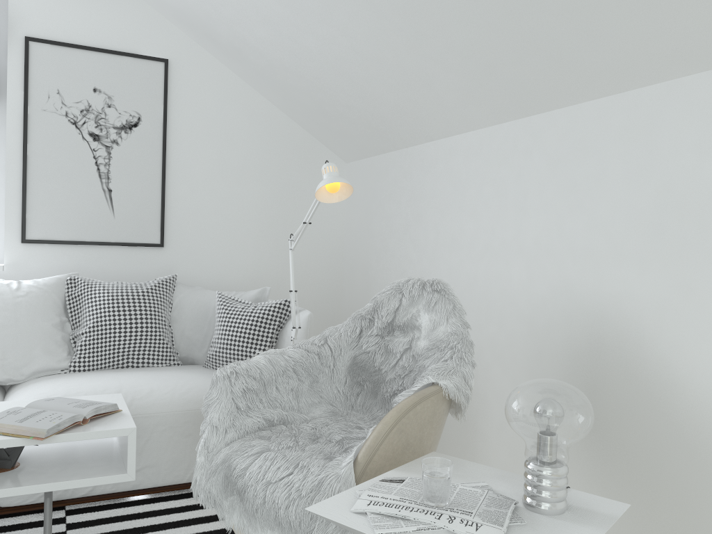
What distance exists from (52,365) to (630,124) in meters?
2.56

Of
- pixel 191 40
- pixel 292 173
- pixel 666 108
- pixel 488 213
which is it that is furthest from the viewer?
pixel 292 173

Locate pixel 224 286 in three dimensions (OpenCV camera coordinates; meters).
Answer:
(-0.79, 0.12, 3.72)

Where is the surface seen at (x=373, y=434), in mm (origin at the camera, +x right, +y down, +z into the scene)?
(44, 433, 1590)

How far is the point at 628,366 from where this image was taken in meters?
2.05

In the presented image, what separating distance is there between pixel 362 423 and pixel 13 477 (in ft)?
3.47

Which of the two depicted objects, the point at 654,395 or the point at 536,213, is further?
the point at 536,213

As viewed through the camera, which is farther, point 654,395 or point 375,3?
point 375,3

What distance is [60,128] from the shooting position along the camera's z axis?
3.29 m

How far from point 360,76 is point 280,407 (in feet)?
5.43

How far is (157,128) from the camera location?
351cm

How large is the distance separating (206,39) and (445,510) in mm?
3023

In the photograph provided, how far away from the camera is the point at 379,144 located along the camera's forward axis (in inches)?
138

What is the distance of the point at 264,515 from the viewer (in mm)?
1690

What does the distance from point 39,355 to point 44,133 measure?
4.04 ft

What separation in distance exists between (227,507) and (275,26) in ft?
7.11

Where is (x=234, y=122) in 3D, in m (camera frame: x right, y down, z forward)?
(-0.73, -0.87, 3.71)

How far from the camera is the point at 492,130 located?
8.86 feet

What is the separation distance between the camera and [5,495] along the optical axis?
5.54 ft

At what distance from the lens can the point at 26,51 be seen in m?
3.20

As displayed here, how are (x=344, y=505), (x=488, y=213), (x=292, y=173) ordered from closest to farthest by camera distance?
(x=344, y=505) → (x=488, y=213) → (x=292, y=173)

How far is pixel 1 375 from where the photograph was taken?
267 centimetres

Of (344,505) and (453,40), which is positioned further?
(453,40)
